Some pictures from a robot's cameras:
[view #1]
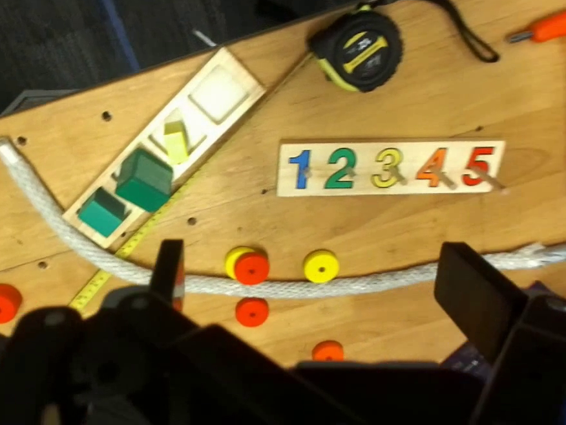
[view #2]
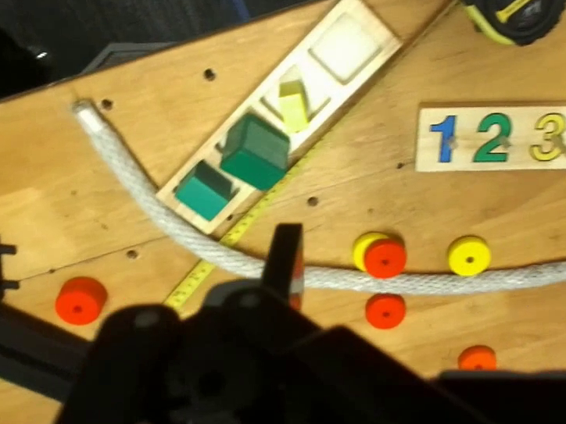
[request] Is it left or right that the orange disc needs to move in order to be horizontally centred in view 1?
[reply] right
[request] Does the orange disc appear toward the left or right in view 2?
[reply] left
